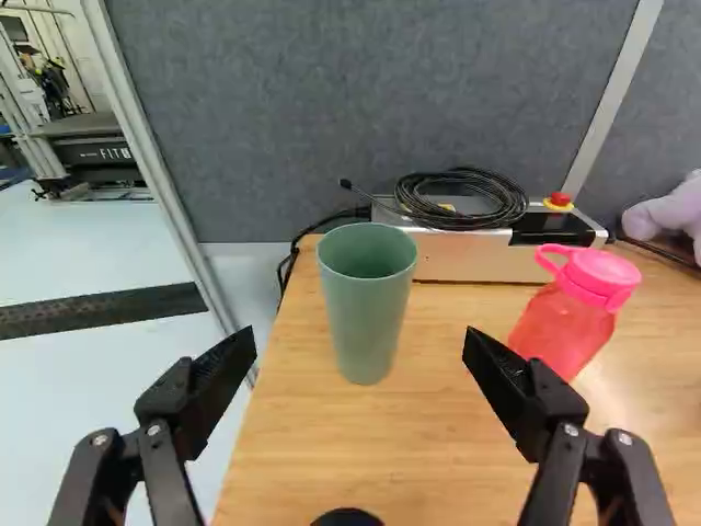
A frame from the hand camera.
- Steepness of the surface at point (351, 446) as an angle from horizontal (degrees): 0
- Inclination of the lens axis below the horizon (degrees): 36
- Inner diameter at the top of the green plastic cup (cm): 8.5
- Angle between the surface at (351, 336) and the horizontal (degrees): 86
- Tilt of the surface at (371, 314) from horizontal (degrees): 86
